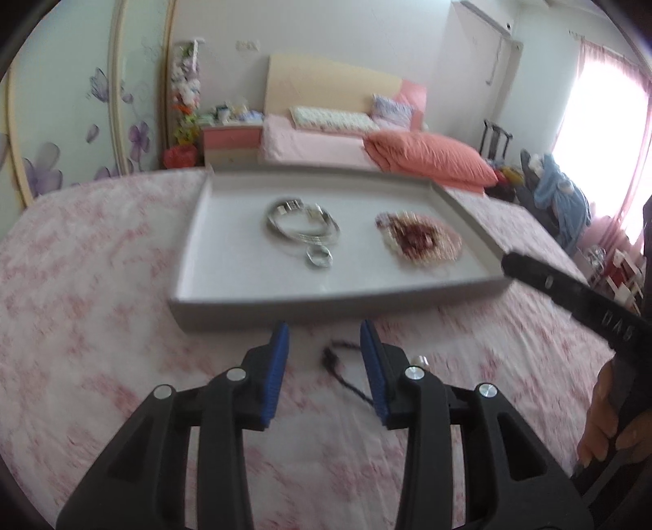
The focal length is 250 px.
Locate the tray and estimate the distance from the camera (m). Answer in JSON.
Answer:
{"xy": [195, 253], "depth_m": 0.199}

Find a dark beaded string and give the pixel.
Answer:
(331, 357)

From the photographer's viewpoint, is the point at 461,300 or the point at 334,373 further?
the point at 461,300

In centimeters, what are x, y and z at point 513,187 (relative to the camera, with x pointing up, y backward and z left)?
(72.3, -174.5, -173.5)

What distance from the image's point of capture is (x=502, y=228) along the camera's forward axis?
37.4 centimetres

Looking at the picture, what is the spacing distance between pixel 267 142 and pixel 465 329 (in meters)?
1.540

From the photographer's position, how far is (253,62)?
145.9 centimetres

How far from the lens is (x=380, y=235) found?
0.266 meters

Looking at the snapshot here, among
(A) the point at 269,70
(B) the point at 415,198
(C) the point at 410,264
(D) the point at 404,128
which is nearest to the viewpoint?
(C) the point at 410,264

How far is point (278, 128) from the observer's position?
1.533m

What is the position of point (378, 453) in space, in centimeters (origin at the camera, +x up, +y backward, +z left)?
(-10.9, -11.3, -3.1)

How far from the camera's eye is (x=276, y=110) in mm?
1751

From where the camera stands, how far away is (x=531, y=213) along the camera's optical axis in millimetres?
1444

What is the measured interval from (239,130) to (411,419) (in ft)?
6.364

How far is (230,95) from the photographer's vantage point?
5.296ft

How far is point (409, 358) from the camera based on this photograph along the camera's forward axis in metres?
0.165

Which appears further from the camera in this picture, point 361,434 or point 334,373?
point 334,373

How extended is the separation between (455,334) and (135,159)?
1.833 metres

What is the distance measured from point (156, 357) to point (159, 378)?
15 millimetres
